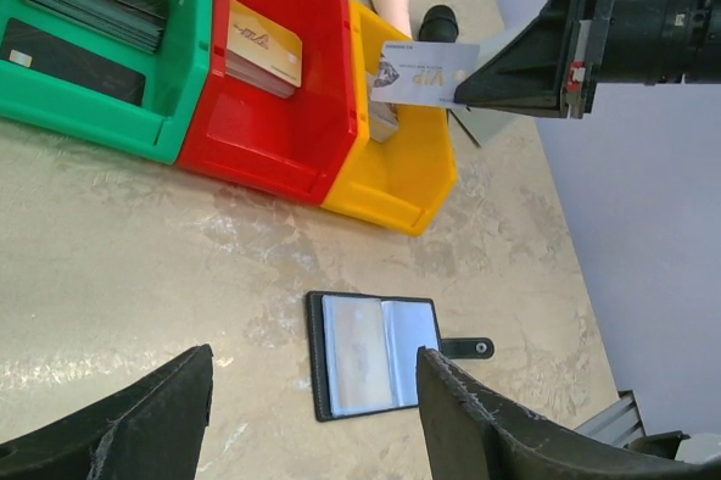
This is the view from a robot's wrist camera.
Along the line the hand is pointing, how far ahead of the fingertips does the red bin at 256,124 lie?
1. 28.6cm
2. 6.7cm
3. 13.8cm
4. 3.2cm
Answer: 1
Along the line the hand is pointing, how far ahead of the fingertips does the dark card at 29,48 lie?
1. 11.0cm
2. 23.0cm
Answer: 2
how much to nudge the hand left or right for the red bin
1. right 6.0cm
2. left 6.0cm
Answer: 2
